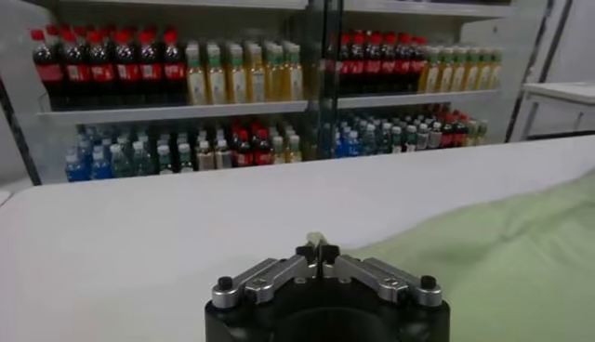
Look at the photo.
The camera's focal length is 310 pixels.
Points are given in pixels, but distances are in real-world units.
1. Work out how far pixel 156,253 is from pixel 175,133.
106.1 centimeters
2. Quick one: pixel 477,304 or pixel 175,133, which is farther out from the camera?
pixel 175,133
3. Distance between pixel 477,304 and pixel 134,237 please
35.0 centimeters
